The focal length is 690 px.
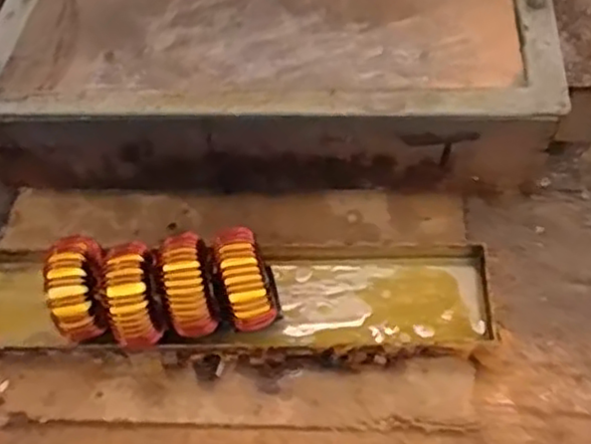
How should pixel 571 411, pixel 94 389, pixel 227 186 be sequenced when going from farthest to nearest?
pixel 227 186
pixel 94 389
pixel 571 411

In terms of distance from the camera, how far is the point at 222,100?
373 millimetres

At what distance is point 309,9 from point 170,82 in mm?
95

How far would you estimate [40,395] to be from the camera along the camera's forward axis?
1.263 ft

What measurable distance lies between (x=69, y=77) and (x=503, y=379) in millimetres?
291

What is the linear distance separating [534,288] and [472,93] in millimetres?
116

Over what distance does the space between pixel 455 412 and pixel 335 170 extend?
0.145m

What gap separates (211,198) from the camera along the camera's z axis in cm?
44.4

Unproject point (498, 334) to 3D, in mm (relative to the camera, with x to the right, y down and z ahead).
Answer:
(103, 57, 352)

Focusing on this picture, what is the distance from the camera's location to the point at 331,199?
0.427 metres

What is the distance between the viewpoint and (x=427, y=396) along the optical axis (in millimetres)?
357

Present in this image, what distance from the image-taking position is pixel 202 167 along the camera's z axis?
41.1 centimetres

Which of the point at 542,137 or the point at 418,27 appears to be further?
the point at 418,27

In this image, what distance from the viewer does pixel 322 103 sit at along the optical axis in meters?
0.363

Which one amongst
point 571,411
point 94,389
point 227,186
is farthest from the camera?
point 227,186

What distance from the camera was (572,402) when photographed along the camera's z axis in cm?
35.0

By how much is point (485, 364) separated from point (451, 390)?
0.022 m

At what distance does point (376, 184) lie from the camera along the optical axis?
1.331 ft

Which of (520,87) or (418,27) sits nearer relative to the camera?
(520,87)

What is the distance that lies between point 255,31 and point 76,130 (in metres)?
0.116

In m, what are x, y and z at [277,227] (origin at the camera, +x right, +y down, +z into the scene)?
(-0.011, 0.003, 0.423)

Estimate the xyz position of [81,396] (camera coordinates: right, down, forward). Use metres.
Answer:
(-0.112, 0.091, 0.383)
